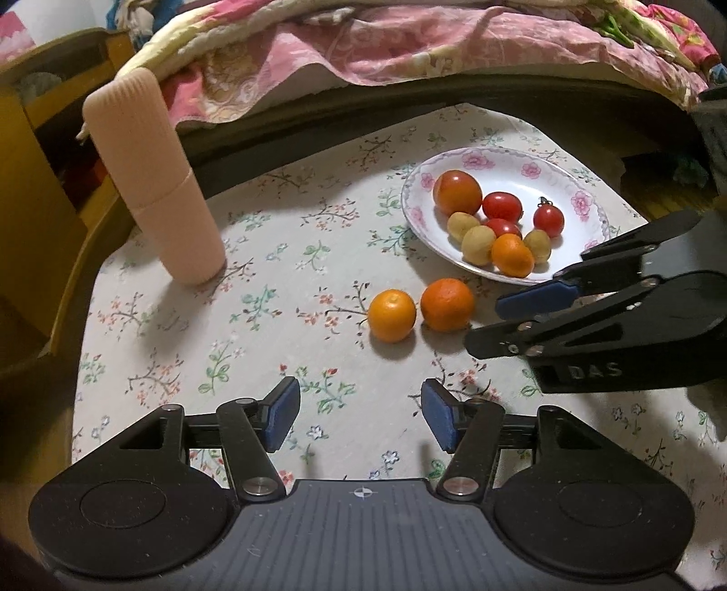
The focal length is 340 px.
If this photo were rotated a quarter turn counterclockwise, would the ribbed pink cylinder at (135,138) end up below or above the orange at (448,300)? below
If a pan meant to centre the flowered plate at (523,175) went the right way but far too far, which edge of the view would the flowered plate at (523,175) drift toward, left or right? left
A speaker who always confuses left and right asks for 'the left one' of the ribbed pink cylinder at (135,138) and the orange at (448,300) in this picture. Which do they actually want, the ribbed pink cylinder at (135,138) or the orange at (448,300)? the orange
